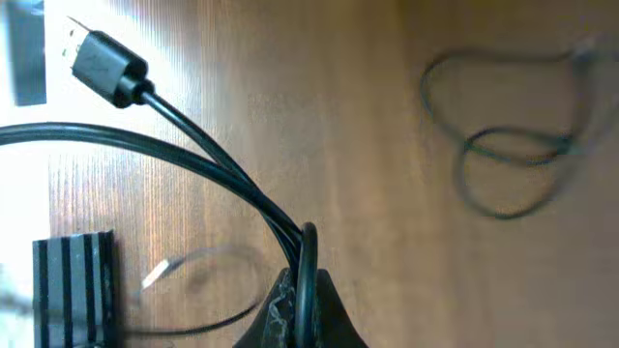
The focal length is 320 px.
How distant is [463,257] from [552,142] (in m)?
0.164

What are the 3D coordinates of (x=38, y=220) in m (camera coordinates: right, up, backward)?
(-0.267, -0.046, -0.305)

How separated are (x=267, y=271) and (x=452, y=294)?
187 millimetres

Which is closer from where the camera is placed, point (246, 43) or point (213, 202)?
point (213, 202)

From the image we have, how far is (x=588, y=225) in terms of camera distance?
1.086ft

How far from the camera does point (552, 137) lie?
1.125 ft

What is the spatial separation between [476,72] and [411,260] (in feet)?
0.722

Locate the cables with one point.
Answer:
(222,169)

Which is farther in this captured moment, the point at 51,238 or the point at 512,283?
the point at 512,283

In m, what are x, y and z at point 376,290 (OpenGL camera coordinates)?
(0.066, -0.115, -0.312)

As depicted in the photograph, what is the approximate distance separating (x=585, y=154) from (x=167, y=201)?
45.0 centimetres

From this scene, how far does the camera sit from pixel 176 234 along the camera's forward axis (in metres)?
0.311

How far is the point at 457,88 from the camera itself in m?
0.346

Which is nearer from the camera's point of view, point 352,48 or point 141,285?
point 141,285

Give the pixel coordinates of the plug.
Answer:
(101,63)

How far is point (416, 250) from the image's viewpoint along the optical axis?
319mm

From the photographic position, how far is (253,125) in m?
0.330

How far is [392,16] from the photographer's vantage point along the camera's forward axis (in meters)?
0.352

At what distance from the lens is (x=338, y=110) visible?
33.6 centimetres
